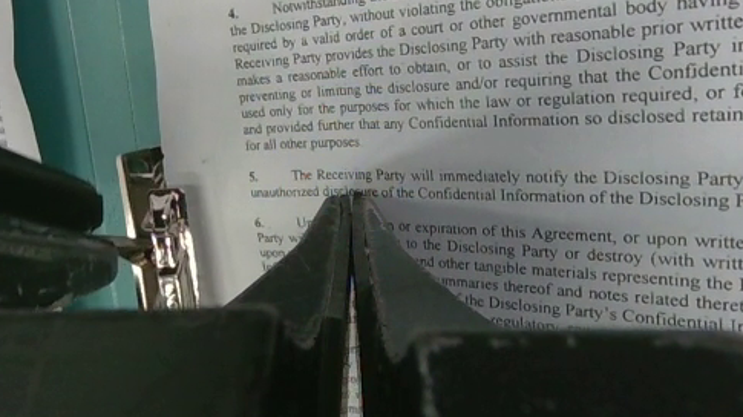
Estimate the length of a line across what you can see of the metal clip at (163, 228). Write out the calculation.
True span: about 1.6 cm
Edge pixels: (130, 234), (187, 225)
Span in the image = sqrt((187 - 130)^2 + (234 - 225)^2) = 58 px
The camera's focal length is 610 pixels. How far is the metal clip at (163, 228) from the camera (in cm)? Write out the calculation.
Distance = focal length * true span / span in the image = 610 * 1.6 / 58 = 16.8 cm
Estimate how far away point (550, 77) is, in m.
0.126
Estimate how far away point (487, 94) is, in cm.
13.2
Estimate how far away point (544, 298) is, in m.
0.134
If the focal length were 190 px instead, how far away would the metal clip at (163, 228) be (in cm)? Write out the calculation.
Distance = focal length * true span / span in the image = 190 * 1.6 / 58 = 5.2 cm
